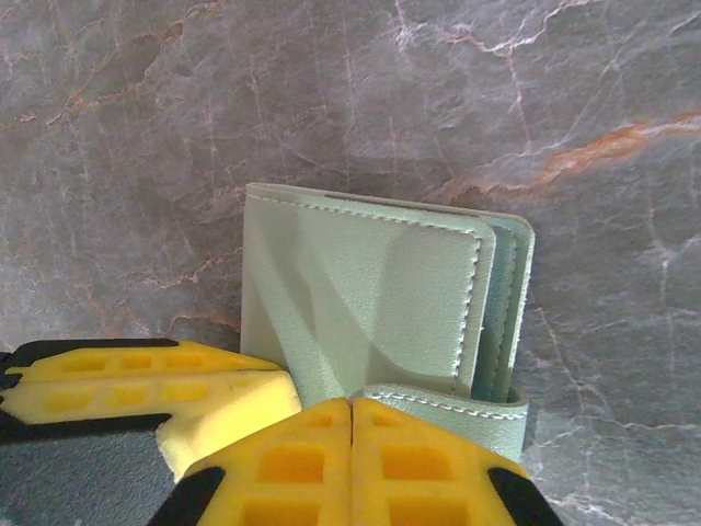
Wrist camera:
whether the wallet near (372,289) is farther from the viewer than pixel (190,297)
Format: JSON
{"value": false}
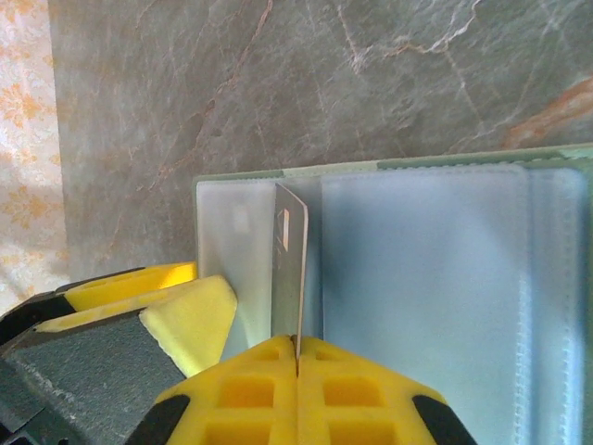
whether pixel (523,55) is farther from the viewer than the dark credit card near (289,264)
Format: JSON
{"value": false}
